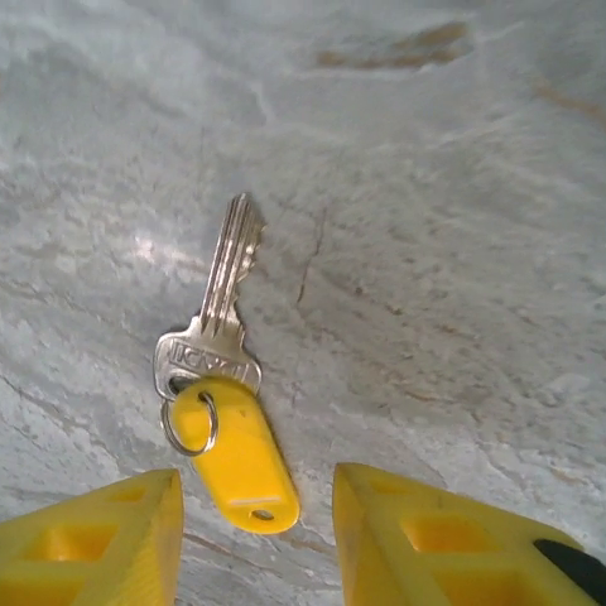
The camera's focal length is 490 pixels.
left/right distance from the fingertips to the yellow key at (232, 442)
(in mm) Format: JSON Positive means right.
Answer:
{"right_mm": -6}
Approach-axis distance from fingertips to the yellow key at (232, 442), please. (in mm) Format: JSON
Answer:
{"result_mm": 22}
